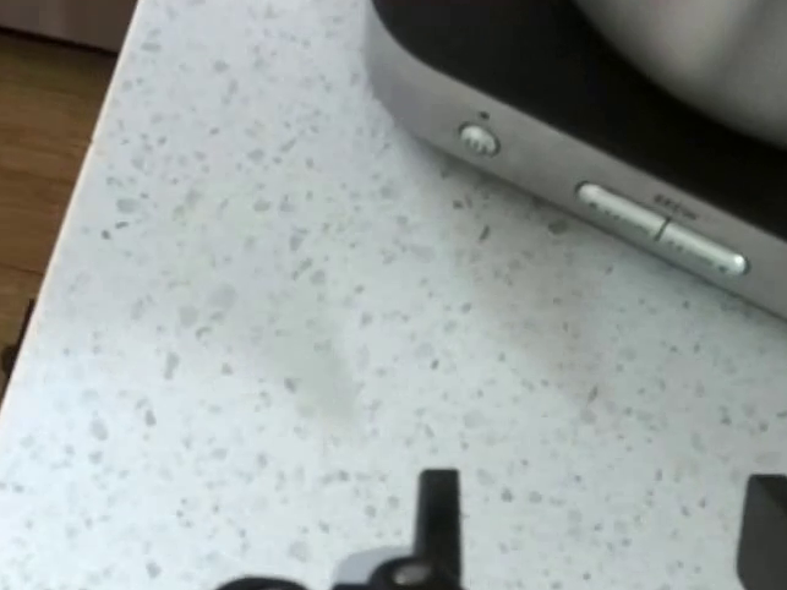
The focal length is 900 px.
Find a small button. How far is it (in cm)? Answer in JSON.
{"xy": [623, 211], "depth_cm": 19.9}
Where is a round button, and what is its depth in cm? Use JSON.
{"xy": [476, 137], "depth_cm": 20.1}
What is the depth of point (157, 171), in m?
0.21
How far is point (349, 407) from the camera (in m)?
0.20
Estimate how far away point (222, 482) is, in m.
0.19
